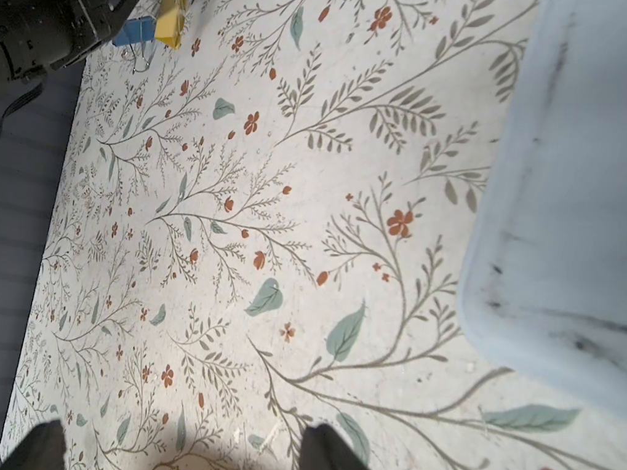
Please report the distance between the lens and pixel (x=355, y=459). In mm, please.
Somewhere near 87 mm.
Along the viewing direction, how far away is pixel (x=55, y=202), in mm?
Its depth is about 631 mm.
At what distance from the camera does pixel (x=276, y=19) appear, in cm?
It's roughly 31.6 cm from the lens.
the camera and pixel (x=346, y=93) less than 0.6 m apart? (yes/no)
yes
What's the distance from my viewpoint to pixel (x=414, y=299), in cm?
21.3 cm.
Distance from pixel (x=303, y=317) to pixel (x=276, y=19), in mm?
Around 210 mm.
